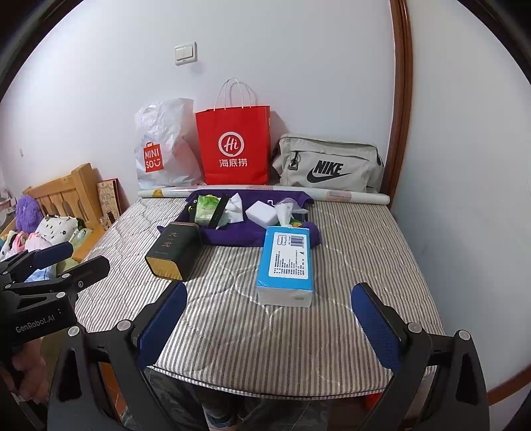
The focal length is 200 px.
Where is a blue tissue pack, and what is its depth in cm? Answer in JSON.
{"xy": [284, 283], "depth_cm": 30.9}
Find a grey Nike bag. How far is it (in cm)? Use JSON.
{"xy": [307, 162], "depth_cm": 61.3}
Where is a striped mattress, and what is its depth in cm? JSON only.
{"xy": [231, 343], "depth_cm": 28.0}
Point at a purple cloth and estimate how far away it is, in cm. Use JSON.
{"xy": [244, 234], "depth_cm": 44.5}
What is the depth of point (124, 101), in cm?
59.4
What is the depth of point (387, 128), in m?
0.64
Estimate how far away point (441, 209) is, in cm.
44.4
